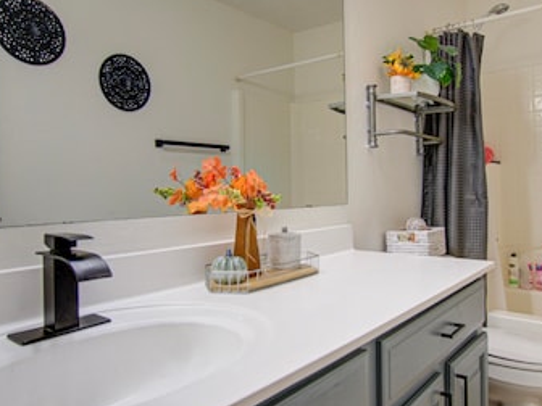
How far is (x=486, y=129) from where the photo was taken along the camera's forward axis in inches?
111

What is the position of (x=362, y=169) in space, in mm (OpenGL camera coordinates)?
(403, 147, -1815)

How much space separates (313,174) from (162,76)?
0.68 m

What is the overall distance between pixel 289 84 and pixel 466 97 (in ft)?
3.83

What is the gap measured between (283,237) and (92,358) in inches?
23.4

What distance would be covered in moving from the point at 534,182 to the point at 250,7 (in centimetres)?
225

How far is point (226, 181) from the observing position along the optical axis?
1.17 meters

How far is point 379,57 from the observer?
1.91 metres

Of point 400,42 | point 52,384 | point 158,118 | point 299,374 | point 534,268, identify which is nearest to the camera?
point 299,374

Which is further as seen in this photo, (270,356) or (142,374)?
(142,374)

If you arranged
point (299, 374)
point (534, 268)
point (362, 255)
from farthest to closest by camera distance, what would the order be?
1. point (534, 268)
2. point (362, 255)
3. point (299, 374)

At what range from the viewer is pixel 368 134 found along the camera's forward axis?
6.04 ft

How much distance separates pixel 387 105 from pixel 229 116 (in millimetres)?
997

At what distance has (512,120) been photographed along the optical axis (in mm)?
2710

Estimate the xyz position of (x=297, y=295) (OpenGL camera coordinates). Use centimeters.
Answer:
(7, -22, -101)

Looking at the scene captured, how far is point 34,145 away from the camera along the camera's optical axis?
35.1 inches

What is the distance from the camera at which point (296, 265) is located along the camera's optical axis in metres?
1.25

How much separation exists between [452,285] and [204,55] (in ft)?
3.04

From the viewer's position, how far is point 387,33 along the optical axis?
197cm

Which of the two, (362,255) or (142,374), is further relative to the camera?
(362,255)

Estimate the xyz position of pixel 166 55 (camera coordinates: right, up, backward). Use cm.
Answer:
(-27, 39, -113)

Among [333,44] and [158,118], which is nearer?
[158,118]

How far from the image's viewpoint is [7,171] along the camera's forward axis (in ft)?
2.80
